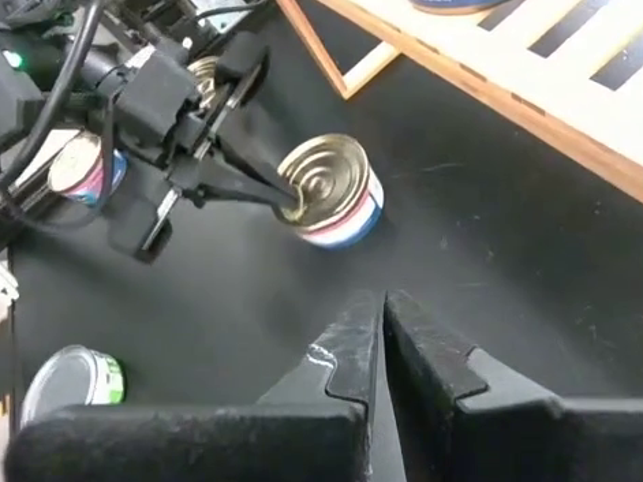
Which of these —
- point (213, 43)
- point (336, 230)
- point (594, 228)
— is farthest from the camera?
point (213, 43)

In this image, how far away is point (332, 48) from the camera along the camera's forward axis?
1.607ft

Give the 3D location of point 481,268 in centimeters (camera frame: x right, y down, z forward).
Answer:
(11.1, 1.9, 30.4)

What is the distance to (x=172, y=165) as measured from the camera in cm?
32.1

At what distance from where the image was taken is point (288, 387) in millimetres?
62

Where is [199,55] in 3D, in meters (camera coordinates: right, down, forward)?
(-0.156, -0.240, 0.579)

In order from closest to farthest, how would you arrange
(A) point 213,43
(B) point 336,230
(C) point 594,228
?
(C) point 594,228
(B) point 336,230
(A) point 213,43

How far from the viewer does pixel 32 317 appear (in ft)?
1.747

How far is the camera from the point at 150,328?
43.1cm

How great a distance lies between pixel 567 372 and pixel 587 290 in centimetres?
5.3

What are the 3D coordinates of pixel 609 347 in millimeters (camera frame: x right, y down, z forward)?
(167, 62, 247)

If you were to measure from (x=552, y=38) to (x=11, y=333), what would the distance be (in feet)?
2.019

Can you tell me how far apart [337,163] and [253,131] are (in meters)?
0.179

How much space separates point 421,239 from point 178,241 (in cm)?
26.1

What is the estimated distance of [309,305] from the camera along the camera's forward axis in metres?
0.357

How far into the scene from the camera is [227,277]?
413 mm

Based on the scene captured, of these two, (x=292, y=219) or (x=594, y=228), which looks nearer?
(x=594, y=228)

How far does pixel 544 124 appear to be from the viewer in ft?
0.478

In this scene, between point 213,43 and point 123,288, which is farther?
point 213,43

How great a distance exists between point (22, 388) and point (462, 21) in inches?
21.35

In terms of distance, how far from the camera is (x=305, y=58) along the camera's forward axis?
50.9 centimetres

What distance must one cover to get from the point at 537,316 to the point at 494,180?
107mm

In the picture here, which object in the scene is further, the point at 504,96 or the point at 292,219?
the point at 292,219
